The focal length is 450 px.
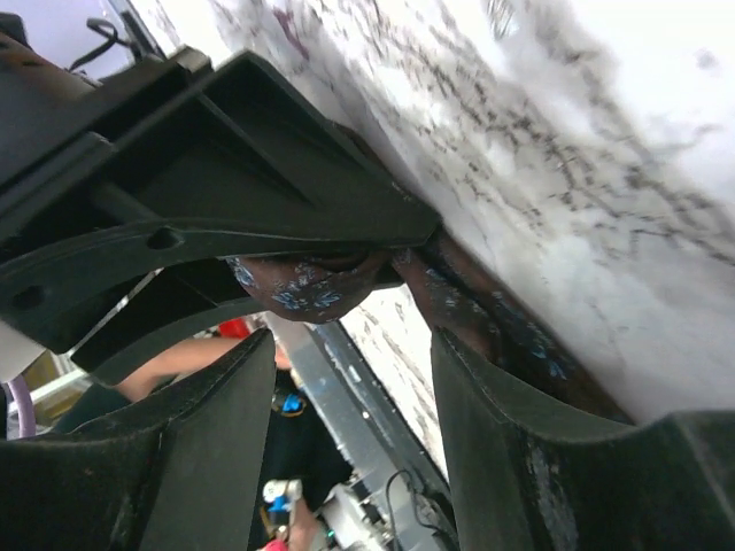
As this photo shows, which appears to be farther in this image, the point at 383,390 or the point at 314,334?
the point at 314,334

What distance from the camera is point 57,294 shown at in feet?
0.360

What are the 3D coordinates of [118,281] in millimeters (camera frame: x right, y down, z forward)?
(-67, 1, 119)

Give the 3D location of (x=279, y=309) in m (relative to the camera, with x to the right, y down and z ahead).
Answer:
(-0.030, 0.010, 0.150)

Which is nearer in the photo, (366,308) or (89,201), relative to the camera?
(89,201)

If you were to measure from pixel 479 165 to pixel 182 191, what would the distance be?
0.084 meters

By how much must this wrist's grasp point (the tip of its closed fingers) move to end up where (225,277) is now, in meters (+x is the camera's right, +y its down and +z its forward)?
(-0.047, -0.020, 0.016)

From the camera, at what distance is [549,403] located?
82mm

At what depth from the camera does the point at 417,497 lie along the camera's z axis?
0.386 metres

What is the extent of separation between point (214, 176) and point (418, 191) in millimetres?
65

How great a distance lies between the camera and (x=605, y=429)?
0.223ft

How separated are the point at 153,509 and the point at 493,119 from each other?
0.102 m

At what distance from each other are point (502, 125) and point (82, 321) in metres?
0.140

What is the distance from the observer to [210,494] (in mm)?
87

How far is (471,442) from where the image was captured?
90 mm

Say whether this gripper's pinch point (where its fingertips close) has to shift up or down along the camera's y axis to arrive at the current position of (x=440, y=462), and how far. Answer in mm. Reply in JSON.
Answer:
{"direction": "down", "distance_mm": 104}

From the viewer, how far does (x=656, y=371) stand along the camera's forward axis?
0.100 m

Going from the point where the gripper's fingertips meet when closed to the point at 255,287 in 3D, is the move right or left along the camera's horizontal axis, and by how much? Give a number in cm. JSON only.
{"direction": "left", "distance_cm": 3.1}

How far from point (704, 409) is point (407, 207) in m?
0.091

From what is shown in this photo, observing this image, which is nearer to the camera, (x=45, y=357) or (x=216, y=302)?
(x=216, y=302)

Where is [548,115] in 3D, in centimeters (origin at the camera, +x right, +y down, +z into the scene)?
(3.6, -3.3, 9.2)

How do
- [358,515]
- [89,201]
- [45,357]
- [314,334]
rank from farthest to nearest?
[45,357]
[358,515]
[314,334]
[89,201]

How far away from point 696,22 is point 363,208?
0.300 feet

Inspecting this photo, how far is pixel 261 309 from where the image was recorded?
6.82 inches

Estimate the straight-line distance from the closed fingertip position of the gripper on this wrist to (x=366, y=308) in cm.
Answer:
12.1

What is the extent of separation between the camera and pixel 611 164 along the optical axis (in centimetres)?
8.5

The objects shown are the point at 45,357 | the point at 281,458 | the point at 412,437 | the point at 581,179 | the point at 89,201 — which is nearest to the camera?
the point at 581,179
